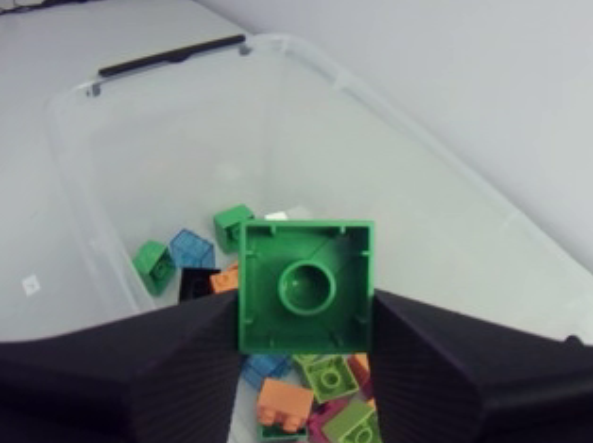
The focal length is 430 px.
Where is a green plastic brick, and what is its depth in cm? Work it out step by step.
Location: (304, 293)
Endpoints: (305, 221), (305, 353)
Apparent span = 353 - 221 = 132 px
Real span: about 3.3 cm
Depth = focal length * real span / apparent span = 430 * 3.3 / 132 = 10.8 cm
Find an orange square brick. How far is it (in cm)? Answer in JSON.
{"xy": [284, 398], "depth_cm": 23.6}
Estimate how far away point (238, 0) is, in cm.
69.1
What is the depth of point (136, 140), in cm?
27.6
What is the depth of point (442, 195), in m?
0.239
